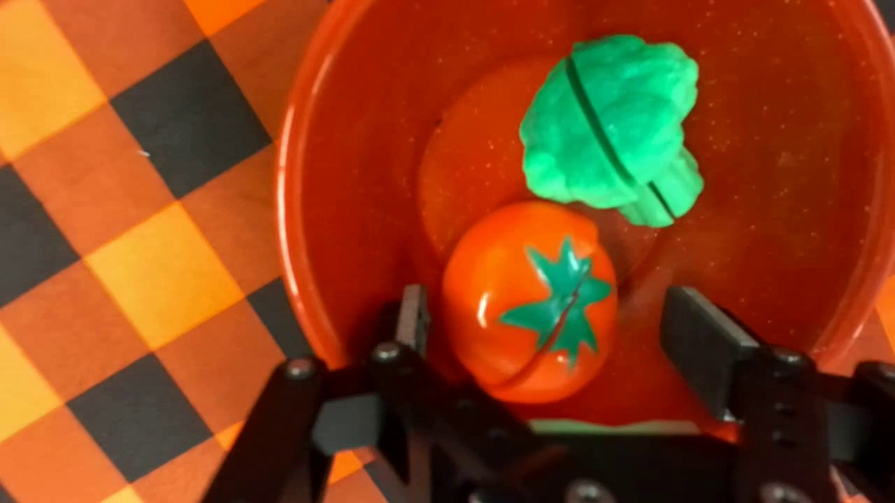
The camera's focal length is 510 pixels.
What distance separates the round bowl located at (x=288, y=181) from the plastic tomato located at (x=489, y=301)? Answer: 6.7 cm
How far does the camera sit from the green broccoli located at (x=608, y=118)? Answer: 13.1 cm
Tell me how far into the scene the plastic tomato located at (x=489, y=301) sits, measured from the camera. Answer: 15.5 cm
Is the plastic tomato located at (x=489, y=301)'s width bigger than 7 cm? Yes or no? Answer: no
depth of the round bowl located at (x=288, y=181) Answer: 14.0 cm
